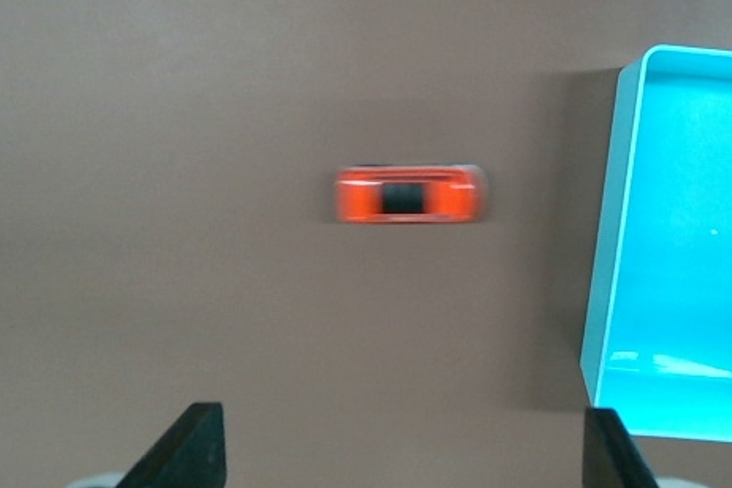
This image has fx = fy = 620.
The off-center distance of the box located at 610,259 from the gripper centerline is 15 cm to the right.
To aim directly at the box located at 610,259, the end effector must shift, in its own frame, down.
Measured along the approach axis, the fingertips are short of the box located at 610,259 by 35 cm.
